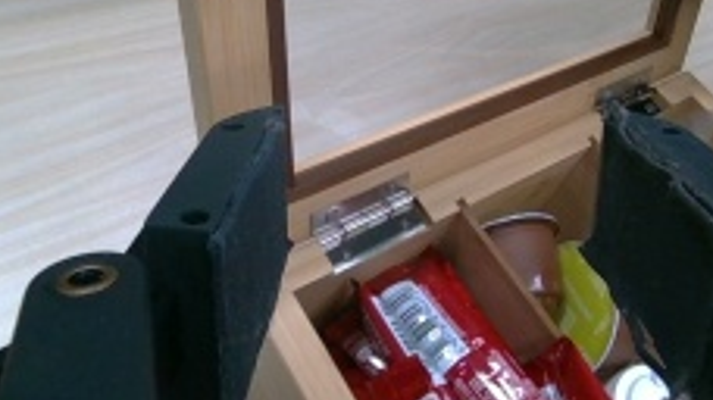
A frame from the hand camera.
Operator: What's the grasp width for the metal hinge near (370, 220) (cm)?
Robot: 1.8 centimeters
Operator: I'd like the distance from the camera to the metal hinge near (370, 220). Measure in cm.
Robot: 22.0 centimeters
